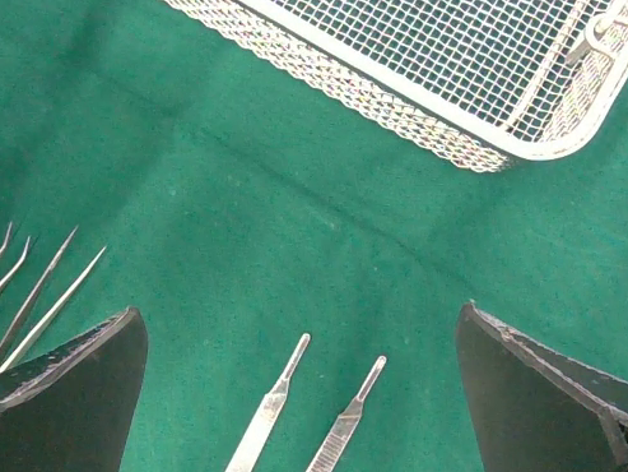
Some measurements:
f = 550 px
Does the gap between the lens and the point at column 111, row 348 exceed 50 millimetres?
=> yes
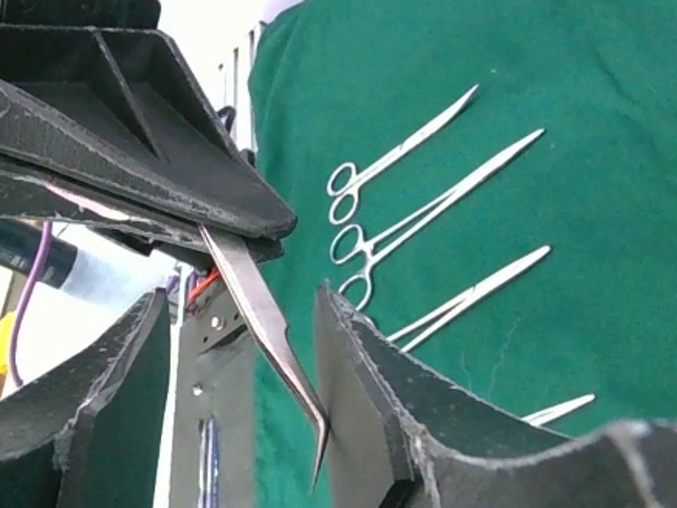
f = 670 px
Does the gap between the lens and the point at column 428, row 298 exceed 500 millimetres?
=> no
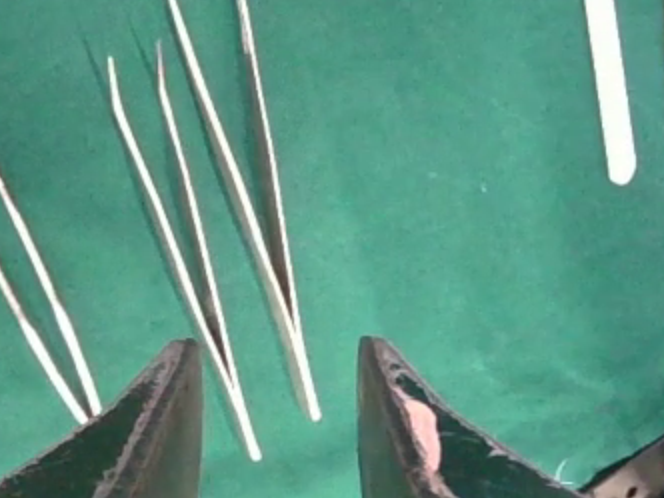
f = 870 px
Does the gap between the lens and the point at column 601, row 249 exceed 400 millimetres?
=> no
